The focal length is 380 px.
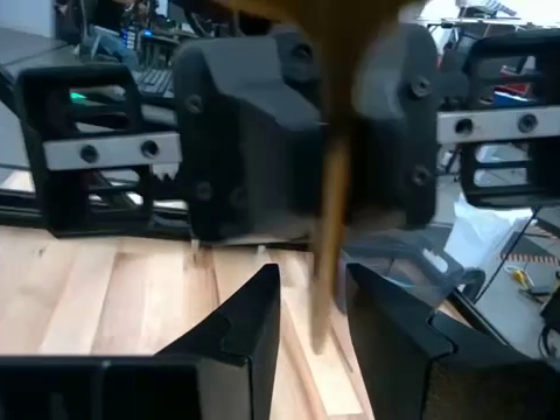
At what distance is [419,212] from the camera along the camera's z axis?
0.350 ft

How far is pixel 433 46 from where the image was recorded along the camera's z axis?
0.347 feet

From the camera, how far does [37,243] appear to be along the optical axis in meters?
0.505

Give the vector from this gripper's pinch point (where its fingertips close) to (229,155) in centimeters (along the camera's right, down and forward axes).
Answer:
(-2.6, -3.5, 0.0)

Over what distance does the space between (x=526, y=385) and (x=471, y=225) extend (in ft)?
8.013

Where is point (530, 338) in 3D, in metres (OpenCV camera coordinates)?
(1.385, 0.714, 2.060)

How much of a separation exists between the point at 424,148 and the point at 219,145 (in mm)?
57

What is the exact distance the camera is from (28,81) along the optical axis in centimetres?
11.9

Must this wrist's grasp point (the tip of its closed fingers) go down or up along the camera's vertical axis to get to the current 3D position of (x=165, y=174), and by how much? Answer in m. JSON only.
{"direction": "up", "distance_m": 0.031}

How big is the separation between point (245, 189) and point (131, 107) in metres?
0.053

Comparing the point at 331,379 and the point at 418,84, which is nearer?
the point at 418,84

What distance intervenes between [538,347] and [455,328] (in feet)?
8.120

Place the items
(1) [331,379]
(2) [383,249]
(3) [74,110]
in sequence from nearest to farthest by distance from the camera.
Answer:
1. (3) [74,110]
2. (1) [331,379]
3. (2) [383,249]

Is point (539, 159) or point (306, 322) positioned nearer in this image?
point (539, 159)

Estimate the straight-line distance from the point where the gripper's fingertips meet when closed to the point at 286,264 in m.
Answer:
0.505

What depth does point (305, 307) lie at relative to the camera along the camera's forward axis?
522 mm

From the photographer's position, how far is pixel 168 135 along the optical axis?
12.1cm

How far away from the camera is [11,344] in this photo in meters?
0.361

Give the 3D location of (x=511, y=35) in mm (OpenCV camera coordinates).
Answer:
(76, -57, 122)

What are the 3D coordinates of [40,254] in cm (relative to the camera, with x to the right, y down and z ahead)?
(-30.9, 5.8, 48.5)

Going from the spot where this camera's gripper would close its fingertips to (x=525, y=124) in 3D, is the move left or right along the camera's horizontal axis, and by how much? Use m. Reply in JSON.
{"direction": "right", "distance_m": 0.072}

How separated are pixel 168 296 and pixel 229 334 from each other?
441 millimetres

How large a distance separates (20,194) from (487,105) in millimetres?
627

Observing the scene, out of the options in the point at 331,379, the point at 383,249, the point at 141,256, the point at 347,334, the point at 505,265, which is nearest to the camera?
the point at 331,379

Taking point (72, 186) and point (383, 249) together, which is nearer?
point (72, 186)

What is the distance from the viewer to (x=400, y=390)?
71mm

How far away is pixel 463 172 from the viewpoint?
13.6 cm
